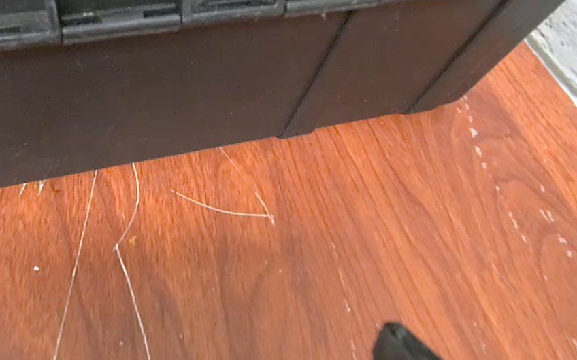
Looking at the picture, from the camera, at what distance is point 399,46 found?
0.186m

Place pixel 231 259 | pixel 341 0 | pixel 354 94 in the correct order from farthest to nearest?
pixel 354 94, pixel 231 259, pixel 341 0

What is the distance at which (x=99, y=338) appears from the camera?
0.156 m

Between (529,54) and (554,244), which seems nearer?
(554,244)

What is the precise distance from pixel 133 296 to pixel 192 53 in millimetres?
87

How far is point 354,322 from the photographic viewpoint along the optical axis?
197mm

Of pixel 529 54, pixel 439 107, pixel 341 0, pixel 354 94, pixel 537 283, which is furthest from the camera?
pixel 529 54

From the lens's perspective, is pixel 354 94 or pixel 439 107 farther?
pixel 439 107

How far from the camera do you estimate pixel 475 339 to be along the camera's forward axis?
0.216 m

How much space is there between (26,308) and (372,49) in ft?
0.495

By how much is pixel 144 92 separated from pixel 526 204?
0.656 feet

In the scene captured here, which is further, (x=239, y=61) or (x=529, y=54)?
(x=529, y=54)

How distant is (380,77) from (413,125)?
69mm

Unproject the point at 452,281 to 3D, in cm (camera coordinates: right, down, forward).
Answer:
(6.2, 3.6, 22.5)

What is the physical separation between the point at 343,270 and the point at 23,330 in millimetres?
124

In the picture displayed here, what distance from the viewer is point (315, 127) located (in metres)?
0.228

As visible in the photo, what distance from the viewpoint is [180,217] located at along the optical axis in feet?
0.614

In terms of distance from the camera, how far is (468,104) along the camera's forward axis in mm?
292

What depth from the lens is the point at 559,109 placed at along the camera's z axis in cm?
32.0

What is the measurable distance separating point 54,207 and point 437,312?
15.5 centimetres

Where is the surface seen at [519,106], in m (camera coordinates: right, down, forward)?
(0.125, -0.043, 0.308)

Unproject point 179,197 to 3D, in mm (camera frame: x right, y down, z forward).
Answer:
(-45, 7, 191)

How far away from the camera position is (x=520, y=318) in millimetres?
231
